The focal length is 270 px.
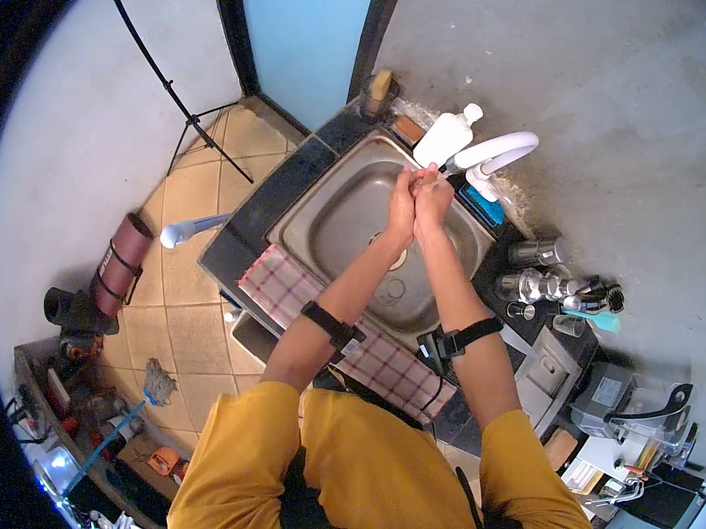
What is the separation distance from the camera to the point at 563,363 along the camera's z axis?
2.248 feet

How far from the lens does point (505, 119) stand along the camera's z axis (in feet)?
1.326

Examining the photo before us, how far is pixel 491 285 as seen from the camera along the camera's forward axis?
65.6cm

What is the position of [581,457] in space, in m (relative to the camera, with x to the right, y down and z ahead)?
(0.891, 0.810, 0.588)

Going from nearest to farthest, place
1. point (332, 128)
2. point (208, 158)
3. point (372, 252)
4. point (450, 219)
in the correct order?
point (372, 252) → point (332, 128) → point (450, 219) → point (208, 158)

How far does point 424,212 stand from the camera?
409 millimetres

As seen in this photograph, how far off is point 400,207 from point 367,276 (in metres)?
0.121

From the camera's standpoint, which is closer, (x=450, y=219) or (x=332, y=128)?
(x=332, y=128)

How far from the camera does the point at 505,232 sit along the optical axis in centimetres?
67.5

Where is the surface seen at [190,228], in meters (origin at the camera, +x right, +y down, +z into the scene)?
(-0.211, -0.045, 0.303)

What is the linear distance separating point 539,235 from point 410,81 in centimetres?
51.3

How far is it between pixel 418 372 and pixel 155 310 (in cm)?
162.2

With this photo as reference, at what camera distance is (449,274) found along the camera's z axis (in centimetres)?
36.7

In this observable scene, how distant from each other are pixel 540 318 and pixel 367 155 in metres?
0.682

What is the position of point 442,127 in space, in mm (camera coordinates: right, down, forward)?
(175, -286, 491)

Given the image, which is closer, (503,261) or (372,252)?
(372,252)

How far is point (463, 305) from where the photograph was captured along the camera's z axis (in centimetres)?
34.8

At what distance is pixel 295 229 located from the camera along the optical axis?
60.6cm

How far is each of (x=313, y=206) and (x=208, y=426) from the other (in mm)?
498

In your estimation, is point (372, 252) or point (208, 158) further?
point (208, 158)

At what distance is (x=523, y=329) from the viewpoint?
25.69 inches

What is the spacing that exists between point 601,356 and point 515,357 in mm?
480

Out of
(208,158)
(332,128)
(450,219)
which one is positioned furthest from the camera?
(208,158)
